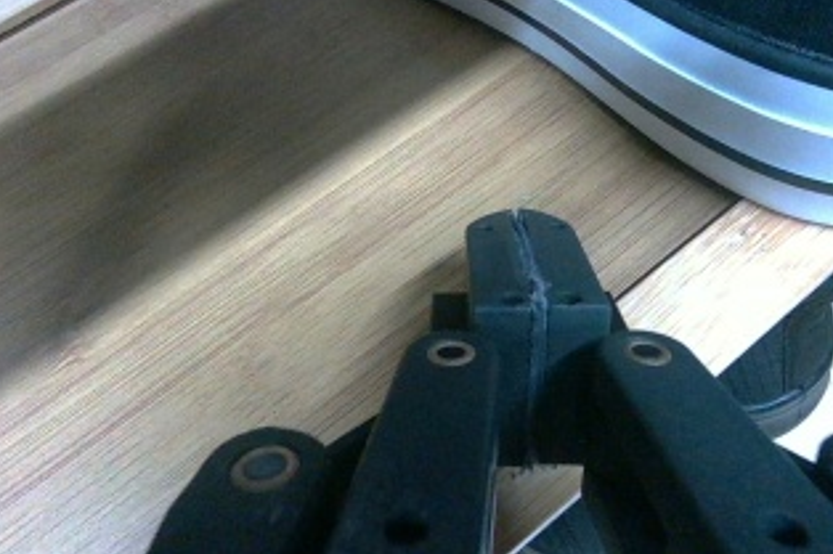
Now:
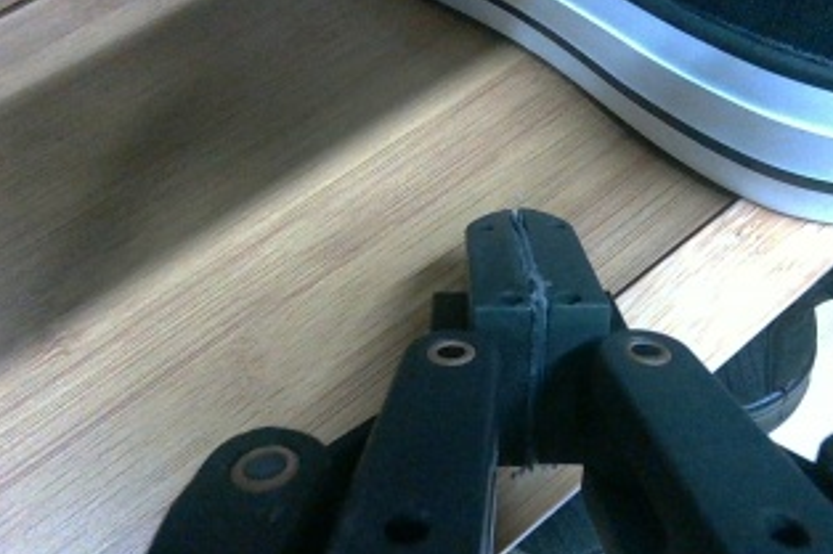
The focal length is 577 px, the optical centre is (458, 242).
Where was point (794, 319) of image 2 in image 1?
[811, 316]
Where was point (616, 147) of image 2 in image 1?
[619, 148]
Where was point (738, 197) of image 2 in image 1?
[741, 198]
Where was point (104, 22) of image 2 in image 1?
[114, 35]
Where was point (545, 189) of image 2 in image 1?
[547, 191]
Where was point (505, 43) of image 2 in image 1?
[508, 44]
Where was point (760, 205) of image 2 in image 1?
[762, 206]
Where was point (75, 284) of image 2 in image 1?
[88, 294]
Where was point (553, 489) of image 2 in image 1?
[557, 489]
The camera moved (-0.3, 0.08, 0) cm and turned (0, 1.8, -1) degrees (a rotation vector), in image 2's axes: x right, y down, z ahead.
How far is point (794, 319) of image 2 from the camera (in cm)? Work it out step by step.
Same point in image 1: (811, 316)
Lens distortion: small
Without the rotation = (811, 316) rotated by (0, -1.8, 1) degrees = (785, 321)
Parallax in x = 785 - 794 = -9 px, too small to triangulate
Depth by eye ≈ 22.0 cm
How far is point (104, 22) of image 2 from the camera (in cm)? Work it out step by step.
Same point in image 1: (114, 35)
Lens distortion: small
Without the rotation = (114, 35) rotated by (0, -1.8, 1) degrees = (93, 25)
Parallax in x = 93 - 104 = -11 px
Pixels from centre = 93 - 458 = -365 px
Depth = (focal length * move right - pixels from centre * move ahead) / parallax = (577 * (-0.3) - (-365) * 0) / (-11) = (-173.1 - 0) / (-11) = -173.1 / (-11) = 15.7 cm
